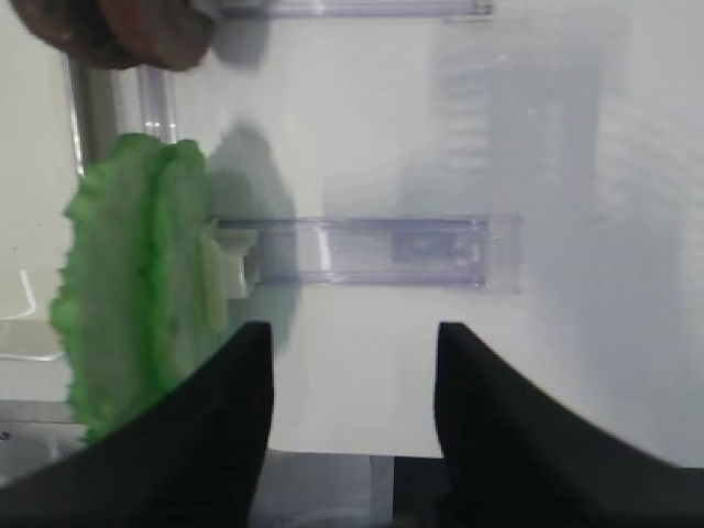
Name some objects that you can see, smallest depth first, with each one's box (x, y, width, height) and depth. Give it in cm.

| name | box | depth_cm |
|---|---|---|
| brown toy patty | [11, 0, 131, 69] | 18.1 |
| brown toy patty | [99, 0, 117, 70] | 18.6 |
| clear plastic rail | [217, 215, 304, 78] | 26.8 |

